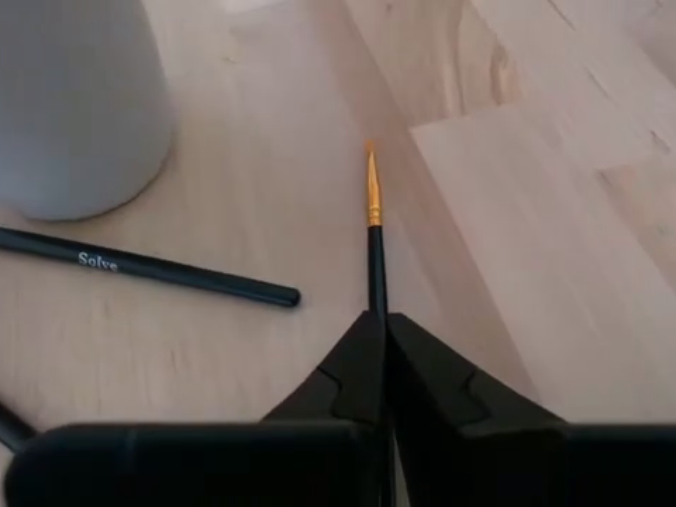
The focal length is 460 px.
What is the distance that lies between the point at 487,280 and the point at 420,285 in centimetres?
1.7

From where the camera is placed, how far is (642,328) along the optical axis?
106 millimetres

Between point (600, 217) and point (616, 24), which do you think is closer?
point (600, 217)

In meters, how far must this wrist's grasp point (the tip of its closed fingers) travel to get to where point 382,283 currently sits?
0.013

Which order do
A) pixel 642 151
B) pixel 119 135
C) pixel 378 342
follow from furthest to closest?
pixel 642 151
pixel 119 135
pixel 378 342

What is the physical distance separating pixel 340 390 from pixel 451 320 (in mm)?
49

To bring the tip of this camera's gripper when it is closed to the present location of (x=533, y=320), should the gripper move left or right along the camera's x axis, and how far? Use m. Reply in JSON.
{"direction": "right", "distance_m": 0.035}

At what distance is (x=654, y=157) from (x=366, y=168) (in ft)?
0.270

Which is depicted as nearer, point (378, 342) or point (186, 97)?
point (378, 342)

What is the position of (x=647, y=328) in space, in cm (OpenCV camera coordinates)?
(7.3, 1.8, 10.6)

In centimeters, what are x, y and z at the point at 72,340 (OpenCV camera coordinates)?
(-6.3, 2.0, 10.7)

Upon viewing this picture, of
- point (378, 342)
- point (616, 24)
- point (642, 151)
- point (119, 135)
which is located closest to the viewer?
point (378, 342)

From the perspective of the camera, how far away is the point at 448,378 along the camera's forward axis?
7.1cm

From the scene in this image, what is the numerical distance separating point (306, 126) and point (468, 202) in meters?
0.052

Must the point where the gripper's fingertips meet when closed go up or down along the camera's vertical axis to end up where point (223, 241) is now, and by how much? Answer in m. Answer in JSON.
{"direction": "up", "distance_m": 0.023}

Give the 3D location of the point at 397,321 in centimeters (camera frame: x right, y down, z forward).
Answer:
(1.3, 1.5, 9.7)

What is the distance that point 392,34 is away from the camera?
0.154 metres

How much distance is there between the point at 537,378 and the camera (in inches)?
4.00

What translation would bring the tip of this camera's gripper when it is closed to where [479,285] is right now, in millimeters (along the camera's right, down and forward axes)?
(24, -12, 3)

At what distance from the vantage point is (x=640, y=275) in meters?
0.112

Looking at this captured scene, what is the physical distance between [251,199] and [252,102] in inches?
1.43

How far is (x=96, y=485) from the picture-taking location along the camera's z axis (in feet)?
0.118

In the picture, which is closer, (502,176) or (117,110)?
(117,110)

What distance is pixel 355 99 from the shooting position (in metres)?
0.140

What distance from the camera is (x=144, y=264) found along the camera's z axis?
4.45 inches

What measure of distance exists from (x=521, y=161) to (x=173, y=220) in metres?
0.098

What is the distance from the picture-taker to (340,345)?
8.6 cm
